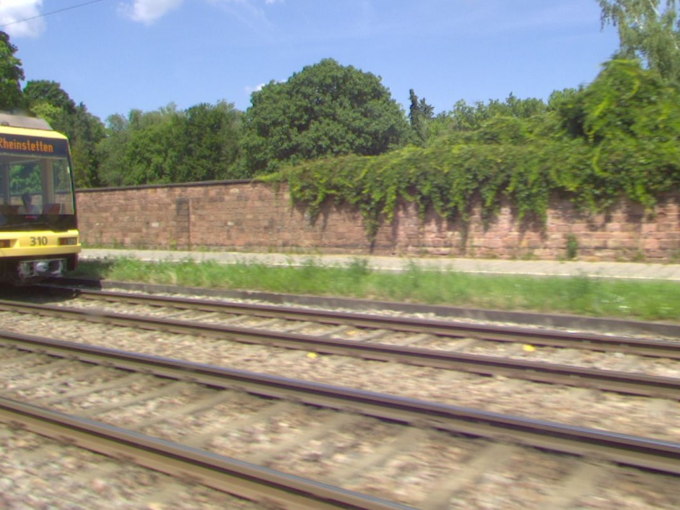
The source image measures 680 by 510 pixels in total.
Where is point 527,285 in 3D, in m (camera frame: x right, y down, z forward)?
(2.75, 0.44, 9.45)

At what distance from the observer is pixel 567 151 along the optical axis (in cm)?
1399

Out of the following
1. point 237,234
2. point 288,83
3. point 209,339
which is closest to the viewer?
point 209,339

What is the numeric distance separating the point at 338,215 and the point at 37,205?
276 inches

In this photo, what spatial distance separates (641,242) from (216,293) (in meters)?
8.54

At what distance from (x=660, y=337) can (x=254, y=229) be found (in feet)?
47.0

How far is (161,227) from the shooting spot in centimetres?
2283

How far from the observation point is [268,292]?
11.2 metres

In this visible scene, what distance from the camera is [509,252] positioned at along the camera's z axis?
14955 mm

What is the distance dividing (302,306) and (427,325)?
9.56 feet

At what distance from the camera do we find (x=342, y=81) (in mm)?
70461

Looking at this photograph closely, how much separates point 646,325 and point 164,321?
6157mm

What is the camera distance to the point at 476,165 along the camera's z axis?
1499 centimetres

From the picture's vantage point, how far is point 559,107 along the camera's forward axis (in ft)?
50.5

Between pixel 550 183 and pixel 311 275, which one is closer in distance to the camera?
pixel 311 275

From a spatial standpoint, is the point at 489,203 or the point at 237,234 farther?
the point at 237,234

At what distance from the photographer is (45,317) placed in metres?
10.8

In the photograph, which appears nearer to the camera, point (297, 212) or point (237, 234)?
point (297, 212)

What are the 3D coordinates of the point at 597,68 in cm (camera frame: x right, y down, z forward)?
(579, -404, 1408)

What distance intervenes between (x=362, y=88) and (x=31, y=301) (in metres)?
60.8

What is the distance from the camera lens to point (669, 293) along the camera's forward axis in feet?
25.4

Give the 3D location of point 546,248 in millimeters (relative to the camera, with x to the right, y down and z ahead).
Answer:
(4647, -132, 14383)

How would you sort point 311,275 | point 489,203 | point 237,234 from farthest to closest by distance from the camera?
point 237,234
point 489,203
point 311,275
